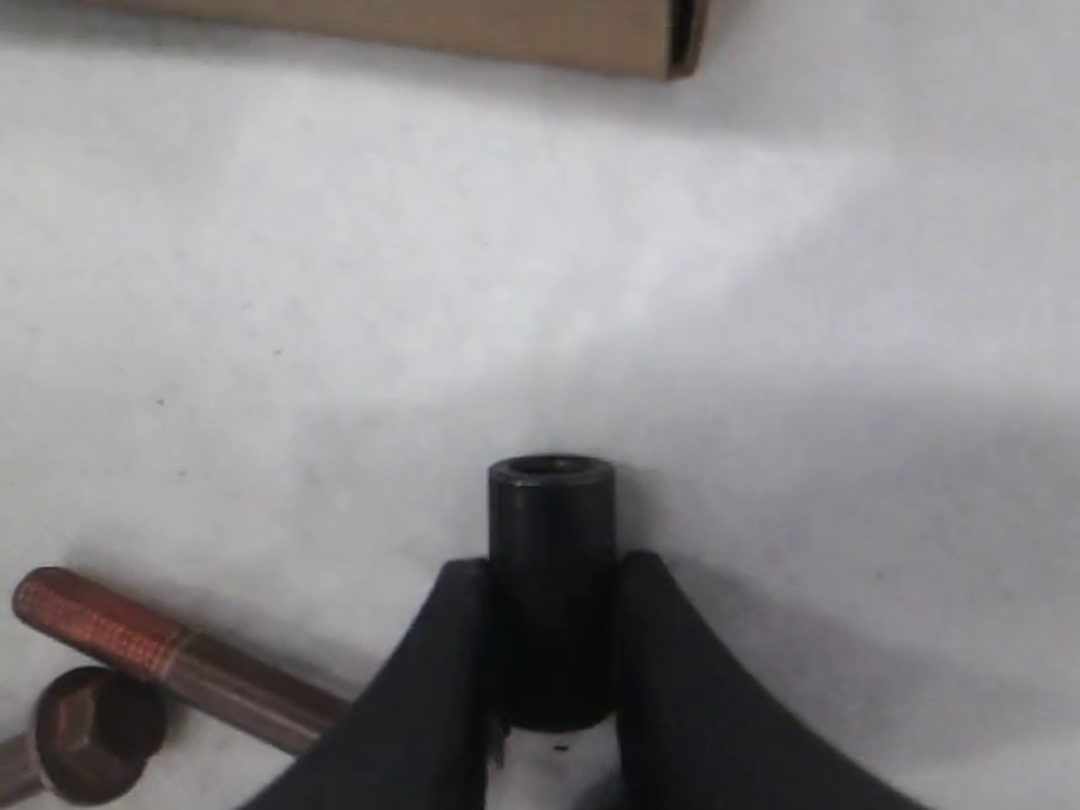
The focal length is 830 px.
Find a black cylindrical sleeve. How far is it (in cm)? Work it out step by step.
Pixel: (552, 540)
Endpoints: (552, 454), (552, 731)
Size in the image = 731 - 454 = 277 px
True size ≈ 3.6 cm
Distance = focal length × true size / size in the image = 830 × 3.6 / 277 = 10.8 cm
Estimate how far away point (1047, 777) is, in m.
0.113
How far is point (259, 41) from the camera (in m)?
0.124
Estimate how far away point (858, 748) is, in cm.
11.9
